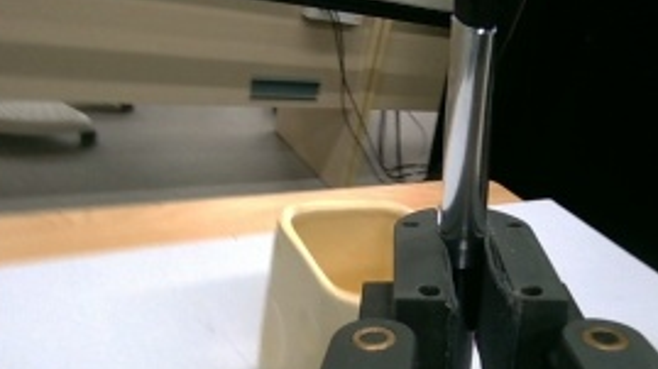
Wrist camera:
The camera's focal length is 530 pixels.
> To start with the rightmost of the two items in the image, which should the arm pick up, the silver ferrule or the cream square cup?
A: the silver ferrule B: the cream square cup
A
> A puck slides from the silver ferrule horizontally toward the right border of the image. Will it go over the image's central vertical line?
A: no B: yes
A
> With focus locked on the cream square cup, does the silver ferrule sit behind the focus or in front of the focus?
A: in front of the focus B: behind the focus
A
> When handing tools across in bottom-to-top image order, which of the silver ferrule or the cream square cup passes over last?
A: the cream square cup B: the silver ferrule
B
